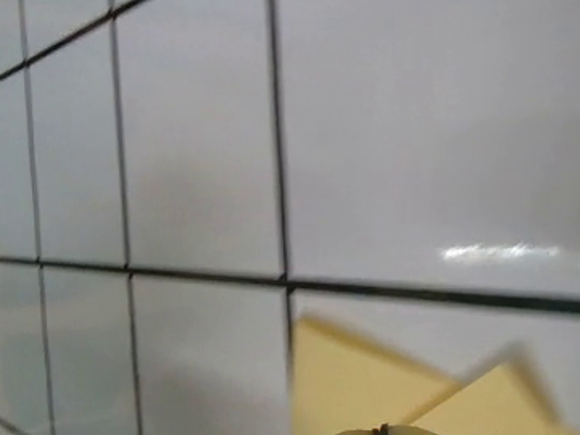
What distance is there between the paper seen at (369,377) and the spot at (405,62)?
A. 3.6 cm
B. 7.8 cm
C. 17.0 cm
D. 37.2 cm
B.
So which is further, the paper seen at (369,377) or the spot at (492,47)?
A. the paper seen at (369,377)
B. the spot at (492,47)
A.
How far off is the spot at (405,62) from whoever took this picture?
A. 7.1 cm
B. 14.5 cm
B.
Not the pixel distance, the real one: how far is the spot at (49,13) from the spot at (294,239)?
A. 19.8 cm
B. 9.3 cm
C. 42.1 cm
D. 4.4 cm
A.
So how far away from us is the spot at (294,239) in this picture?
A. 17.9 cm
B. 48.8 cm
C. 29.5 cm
A.
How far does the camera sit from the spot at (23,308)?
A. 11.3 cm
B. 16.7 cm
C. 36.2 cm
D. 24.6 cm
C.
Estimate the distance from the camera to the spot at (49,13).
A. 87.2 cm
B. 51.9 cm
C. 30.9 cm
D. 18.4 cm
C.
